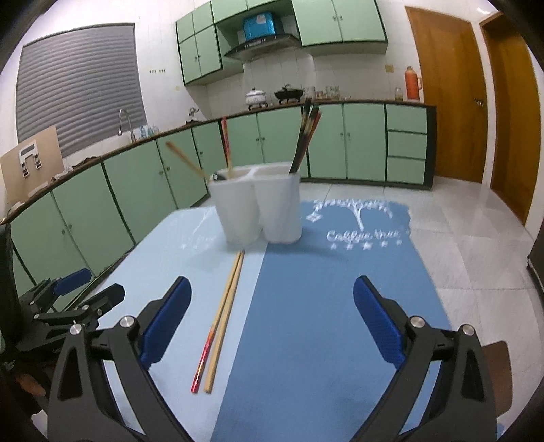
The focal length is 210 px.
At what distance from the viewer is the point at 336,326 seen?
0.204 meters

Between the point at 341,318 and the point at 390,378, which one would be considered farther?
the point at 341,318

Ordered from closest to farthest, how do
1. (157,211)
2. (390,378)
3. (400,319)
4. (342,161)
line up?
1. (400,319)
2. (390,378)
3. (157,211)
4. (342,161)

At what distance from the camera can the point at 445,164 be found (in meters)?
1.687

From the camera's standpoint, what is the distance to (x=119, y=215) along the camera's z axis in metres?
1.213

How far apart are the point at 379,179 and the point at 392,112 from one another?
0.629 metres

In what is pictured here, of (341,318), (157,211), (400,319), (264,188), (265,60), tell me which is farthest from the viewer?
(265,60)

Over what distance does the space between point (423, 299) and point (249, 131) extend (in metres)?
2.106

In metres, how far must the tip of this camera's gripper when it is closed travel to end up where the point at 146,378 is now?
0.098

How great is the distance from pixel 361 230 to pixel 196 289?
11.58 inches

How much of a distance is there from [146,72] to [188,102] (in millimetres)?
737

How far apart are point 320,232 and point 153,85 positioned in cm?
249.6

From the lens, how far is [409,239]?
0.306m

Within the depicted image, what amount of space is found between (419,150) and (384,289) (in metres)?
1.727

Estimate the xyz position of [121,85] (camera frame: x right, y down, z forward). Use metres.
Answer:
(-1.538, -1.389, 1.342)

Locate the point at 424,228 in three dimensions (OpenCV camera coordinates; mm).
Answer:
(984, 43, 1088)

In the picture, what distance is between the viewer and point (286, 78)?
1983 millimetres

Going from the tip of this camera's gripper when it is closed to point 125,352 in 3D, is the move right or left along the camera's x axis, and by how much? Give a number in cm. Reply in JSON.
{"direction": "left", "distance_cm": 5.1}

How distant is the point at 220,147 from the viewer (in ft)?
7.063

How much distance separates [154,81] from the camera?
167.7 cm

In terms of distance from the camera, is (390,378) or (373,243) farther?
(373,243)

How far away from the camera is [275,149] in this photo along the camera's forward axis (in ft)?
6.506

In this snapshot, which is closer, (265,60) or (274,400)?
(274,400)

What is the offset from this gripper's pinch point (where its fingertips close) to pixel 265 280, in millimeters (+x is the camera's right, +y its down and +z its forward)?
(-12, 46, 160)

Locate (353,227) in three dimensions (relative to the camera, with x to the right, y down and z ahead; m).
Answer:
(0.148, 0.010, 0.363)

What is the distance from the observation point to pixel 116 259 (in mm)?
1212

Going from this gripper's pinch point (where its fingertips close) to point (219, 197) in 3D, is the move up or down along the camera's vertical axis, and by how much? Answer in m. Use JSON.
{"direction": "up", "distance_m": 0.077}
